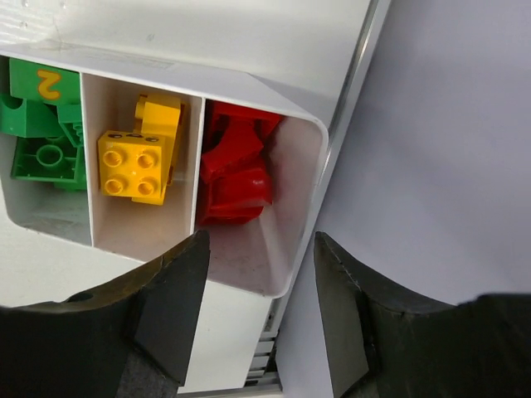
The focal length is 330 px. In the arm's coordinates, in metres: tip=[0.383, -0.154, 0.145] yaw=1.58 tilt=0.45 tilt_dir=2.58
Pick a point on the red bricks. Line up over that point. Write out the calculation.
Red bricks: at (236, 170)
Spot straight below the gripper: (246, 199)
Error right in the image: about -0.004 m
Error up in the image: about 0.017 m
Image right, in the arm's axes = (cos(yaw), sin(yaw)) = (cos(1.58), sin(1.58)) = (-0.009, 1.000)
Image up, in the arm's axes = (-sin(yaw), cos(yaw)) = (-1.000, -0.009)
Move = error right * image right + error up * image up = -0.004 * (-0.009, 1.000) + 0.017 * (-1.000, -0.009) = (-0.017, -0.004) m
Goal = tip + move = (0.383, -0.154) + (-0.017, -0.004) = (0.366, -0.158) m
Distance to move = sqrt((-0.017)^2 + (-0.004)^2) = 0.017 m
Lined up already (within 0.02 m)? 0.017 < 0.02, so yes
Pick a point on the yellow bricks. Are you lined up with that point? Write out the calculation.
Yellow bricks: at (142, 152)
Spot straight below the gripper: (246, 199)
Error right in the image: about -0.051 m
Error up in the image: about 0.026 m
Image right, in the arm's axes = (cos(yaw), sin(yaw)) = (cos(1.58), sin(1.58)) = (-0.009, 1.000)
Image up, in the arm's axes = (-sin(yaw), cos(yaw)) = (-1.000, -0.009)
Move = error right * image right + error up * image up = -0.051 * (-0.009, 1.000) + 0.026 * (-1.000, -0.009) = (-0.026, -0.051) m
Goal = tip + move = (0.383, -0.154) + (-0.026, -0.051) = (0.357, -0.205) m
Distance to move = sqrt((-0.026)^2 + (-0.051)^2) = 0.057 m
Lined up (within 0.02 m)? 0.057 >= 0.02, so no
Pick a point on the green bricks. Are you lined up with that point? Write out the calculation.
Green bricks: at (37, 124)
Spot straight below the gripper: (246, 199)
Error right in the image: about -0.101 m
Error up in the image: about 0.041 m
Image right, in the arm's axes = (cos(yaw), sin(yaw)) = (cos(1.58), sin(1.58)) = (-0.009, 1.000)
Image up, in the arm's axes = (-sin(yaw), cos(yaw)) = (-1.000, -0.009)
Move = error right * image right + error up * image up = -0.101 * (-0.009, 1.000) + 0.041 * (-1.000, -0.009) = (-0.040, -0.101) m
Goal = tip + move = (0.383, -0.154) + (-0.040, -0.101) = (0.343, -0.255) m
Distance to move = sqrt((-0.040)^2 + (-0.101)^2) = 0.109 m
Lined up (within 0.02 m)? 0.109 >= 0.02, so no
